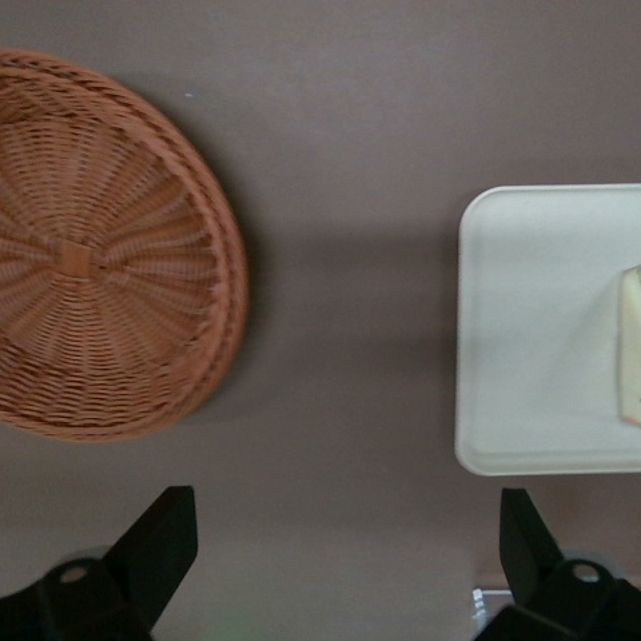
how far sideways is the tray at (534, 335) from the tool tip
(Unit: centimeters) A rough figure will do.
right by 14
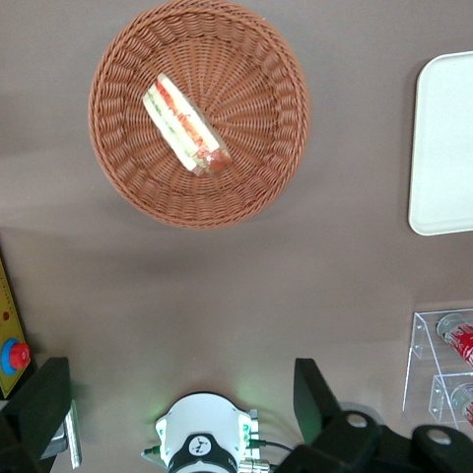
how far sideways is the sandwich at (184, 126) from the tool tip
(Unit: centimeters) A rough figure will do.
left by 2
